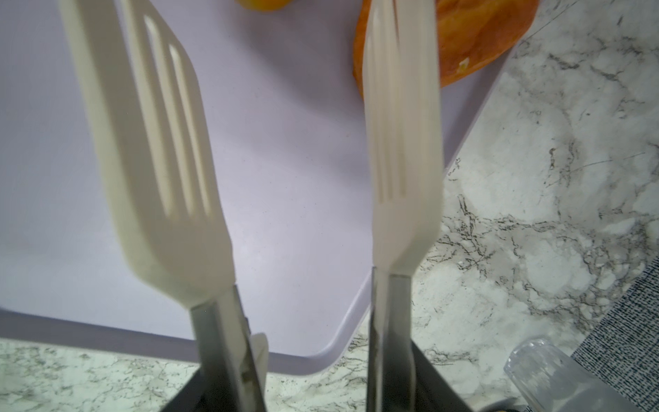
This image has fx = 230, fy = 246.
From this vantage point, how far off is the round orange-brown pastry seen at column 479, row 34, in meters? 0.126 m from the camera.
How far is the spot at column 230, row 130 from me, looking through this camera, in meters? About 0.135 m.
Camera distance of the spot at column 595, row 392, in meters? 0.248 m, roughly.
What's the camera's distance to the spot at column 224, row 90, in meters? Roughly 0.127 m.
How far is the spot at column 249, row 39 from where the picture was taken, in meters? It's 0.121 m away.
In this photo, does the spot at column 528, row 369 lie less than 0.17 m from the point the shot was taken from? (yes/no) no
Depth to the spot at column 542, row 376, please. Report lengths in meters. The camera is 0.279 m from the spot at column 542, row 376.
